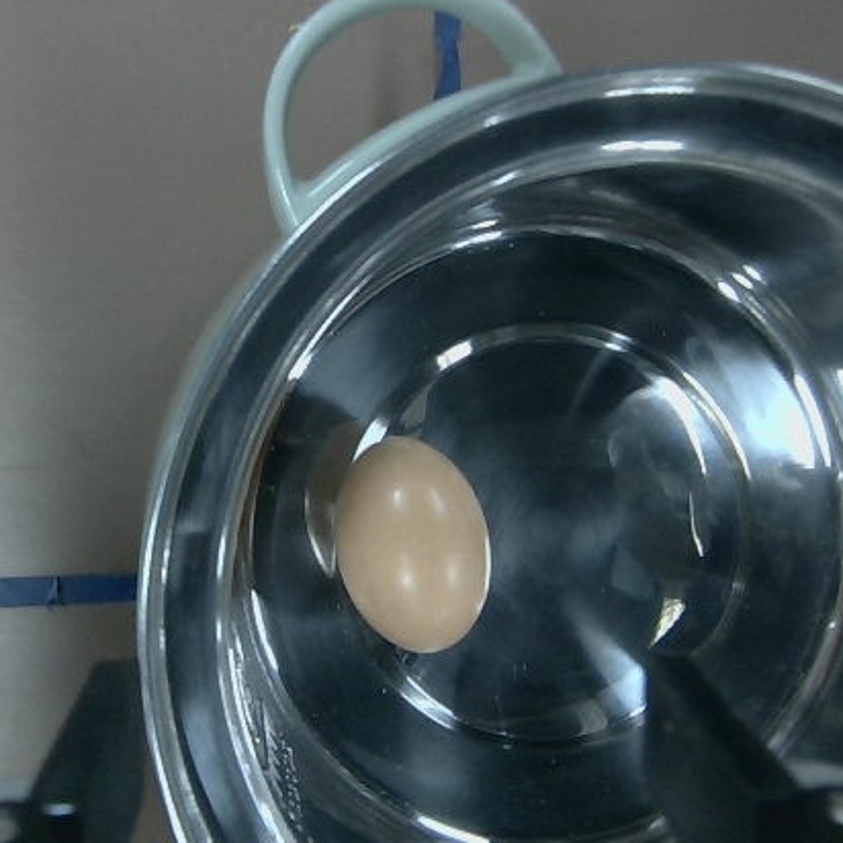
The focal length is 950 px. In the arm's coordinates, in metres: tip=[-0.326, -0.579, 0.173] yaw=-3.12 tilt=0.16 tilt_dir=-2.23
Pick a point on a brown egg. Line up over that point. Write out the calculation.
Brown egg: pixel (410, 526)
Where the gripper would land: (312, 552)
Error right in the image: about 0.025 m
Error up in the image: about 0.010 m
Image right, in the arm's axes = (cos(yaw), sin(yaw)) = (cos(-3.12), sin(-3.12)) = (-1.000, -0.022)
Image up, in the arm's axes = (-sin(yaw), cos(yaw)) = (0.022, -1.000)
Move = error right * image right + error up * image up = 0.025 * (-1.000, -0.022) + 0.010 * (0.022, -1.000) = (-0.025, -0.011) m
Target = tip + move = (-0.326, -0.579) + (-0.025, -0.011) = (-0.351, -0.590) m
Length of the move = sqrt((-0.025)^2 + (-0.011)^2) = 0.027 m
Lined up before the move (within 0.02 m)? 0.027 >= 0.02, so no
